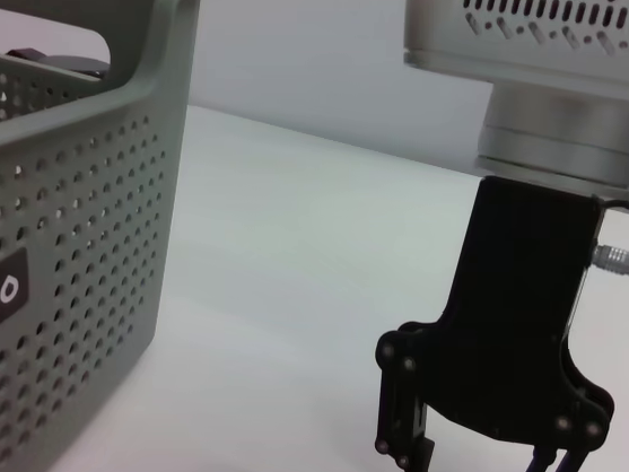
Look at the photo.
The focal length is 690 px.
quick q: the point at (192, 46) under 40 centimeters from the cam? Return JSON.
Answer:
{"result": true}
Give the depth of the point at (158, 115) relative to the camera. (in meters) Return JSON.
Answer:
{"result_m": 0.29}
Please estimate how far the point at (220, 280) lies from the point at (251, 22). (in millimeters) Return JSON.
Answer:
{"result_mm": 460}
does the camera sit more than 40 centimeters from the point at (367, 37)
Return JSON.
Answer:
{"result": true}
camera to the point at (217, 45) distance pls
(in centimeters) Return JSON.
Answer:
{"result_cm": 84}
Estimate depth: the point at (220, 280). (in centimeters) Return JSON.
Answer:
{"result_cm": 46}
